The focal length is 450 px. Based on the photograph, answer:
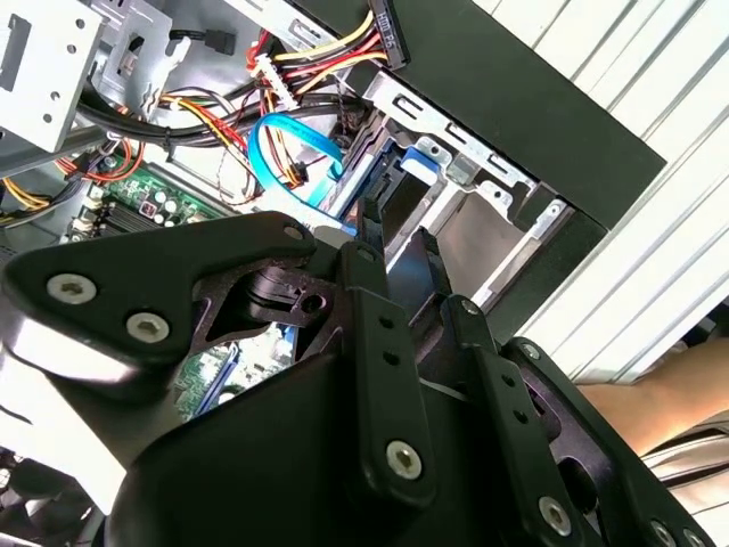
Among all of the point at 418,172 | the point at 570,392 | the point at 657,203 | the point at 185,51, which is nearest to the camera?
the point at 570,392

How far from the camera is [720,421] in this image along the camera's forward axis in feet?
1.566

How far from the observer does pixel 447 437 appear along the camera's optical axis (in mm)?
82

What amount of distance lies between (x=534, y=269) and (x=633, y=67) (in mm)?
233

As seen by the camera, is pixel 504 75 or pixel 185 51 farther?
pixel 185 51

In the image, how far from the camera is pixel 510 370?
0.326 feet

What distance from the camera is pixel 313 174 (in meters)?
0.339

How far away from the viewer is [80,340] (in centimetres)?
6.2

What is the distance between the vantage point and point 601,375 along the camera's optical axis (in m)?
0.447

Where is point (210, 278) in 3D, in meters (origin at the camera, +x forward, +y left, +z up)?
(0.087, 0.029, -0.001)

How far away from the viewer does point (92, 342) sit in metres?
0.062

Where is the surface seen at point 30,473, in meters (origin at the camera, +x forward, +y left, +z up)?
(0.329, 0.246, -0.149)

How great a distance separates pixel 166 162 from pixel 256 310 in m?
0.277

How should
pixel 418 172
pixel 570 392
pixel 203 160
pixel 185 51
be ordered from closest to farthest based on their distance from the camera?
pixel 570 392 → pixel 418 172 → pixel 185 51 → pixel 203 160

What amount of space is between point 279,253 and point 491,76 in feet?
0.380

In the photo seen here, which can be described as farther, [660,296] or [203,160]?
[660,296]

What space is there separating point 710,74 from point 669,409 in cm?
30.3

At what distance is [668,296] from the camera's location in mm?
411

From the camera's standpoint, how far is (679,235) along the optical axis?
1.264 feet

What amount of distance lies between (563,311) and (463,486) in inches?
15.04

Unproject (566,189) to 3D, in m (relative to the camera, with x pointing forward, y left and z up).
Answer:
(0.188, -0.085, 0.034)

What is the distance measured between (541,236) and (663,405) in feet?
1.147

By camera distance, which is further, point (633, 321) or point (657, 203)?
point (633, 321)
